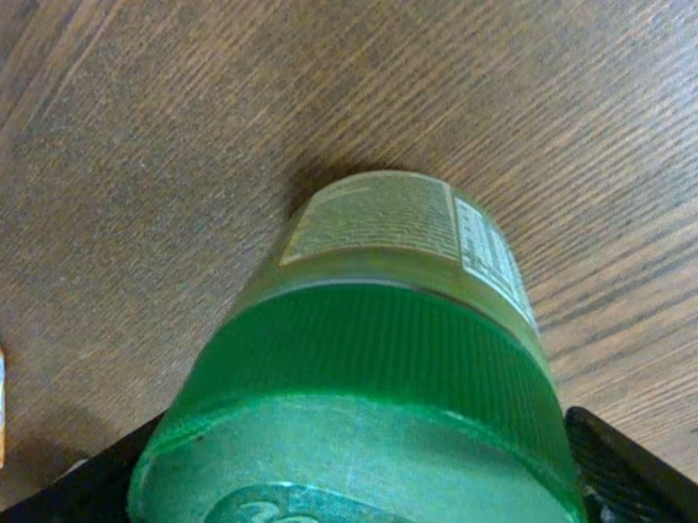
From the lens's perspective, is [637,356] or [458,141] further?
[637,356]

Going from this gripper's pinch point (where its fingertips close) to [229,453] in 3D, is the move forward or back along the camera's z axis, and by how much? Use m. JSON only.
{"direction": "back", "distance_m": 0.033}

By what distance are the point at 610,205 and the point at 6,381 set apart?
0.222m

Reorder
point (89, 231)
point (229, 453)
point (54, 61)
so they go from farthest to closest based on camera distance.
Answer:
point (89, 231)
point (54, 61)
point (229, 453)

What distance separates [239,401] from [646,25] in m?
0.113

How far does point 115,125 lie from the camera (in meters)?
0.132

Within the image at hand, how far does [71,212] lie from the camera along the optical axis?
148 millimetres

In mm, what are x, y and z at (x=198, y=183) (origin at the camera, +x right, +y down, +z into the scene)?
(-42, -22, 136)

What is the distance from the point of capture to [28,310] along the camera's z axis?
0.557 feet

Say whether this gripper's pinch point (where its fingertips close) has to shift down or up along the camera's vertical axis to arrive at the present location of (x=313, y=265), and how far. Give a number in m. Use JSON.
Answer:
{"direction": "up", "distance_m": 0.034}

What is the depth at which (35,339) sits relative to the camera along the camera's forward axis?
0.579 ft

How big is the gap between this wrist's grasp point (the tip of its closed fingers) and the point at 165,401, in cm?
11.4

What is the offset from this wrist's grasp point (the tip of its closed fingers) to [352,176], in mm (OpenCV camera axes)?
(-4, -56, 22)

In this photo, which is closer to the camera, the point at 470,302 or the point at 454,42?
the point at 470,302

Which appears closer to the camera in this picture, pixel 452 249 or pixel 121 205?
pixel 452 249

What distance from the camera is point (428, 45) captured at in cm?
10.9

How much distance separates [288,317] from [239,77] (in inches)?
3.10

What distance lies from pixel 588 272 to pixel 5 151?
171 mm

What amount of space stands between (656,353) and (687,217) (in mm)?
44

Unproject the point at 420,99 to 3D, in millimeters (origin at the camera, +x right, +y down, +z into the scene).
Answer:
(18, -40, 115)

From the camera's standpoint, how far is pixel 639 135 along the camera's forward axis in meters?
0.110

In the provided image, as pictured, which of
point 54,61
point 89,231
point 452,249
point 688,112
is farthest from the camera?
point 89,231

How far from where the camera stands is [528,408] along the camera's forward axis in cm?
6.0

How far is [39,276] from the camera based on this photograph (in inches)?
6.37

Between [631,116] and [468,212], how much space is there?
46 mm

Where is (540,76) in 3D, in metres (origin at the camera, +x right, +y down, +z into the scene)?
(0.045, -0.044, 0.108)

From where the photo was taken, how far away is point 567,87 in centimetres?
10.8
